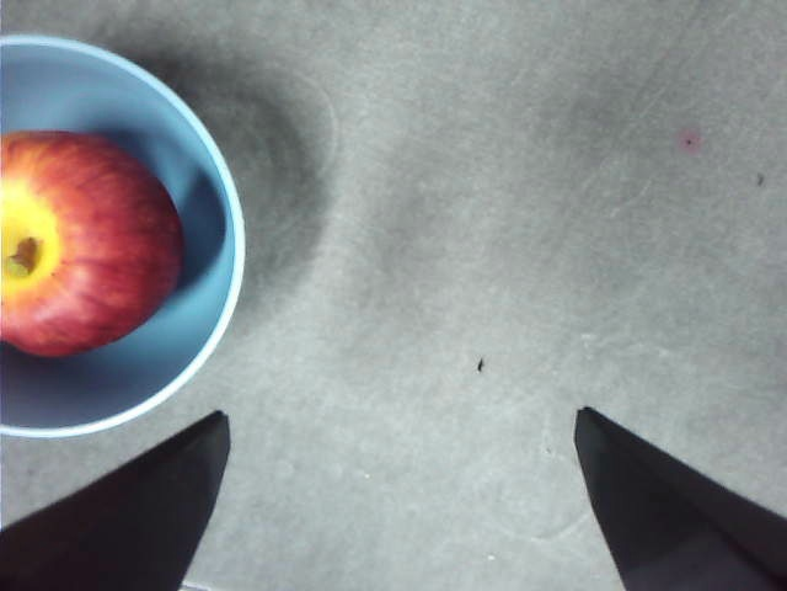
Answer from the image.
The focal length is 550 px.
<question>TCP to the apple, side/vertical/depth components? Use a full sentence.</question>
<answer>Relative to the jaws and in their own frame, the apple is 0.090 m left, 0.033 m up and 0.052 m forward.</answer>
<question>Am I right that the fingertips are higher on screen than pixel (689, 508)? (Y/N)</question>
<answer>Y.</answer>
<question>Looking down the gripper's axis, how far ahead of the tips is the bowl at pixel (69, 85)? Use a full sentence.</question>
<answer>The along-axis distance from the fingertips to the bowl works out to 0.097 m.</answer>
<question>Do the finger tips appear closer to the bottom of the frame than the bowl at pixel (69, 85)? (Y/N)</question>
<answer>Y.</answer>
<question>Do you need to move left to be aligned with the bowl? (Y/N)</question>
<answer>Y</answer>
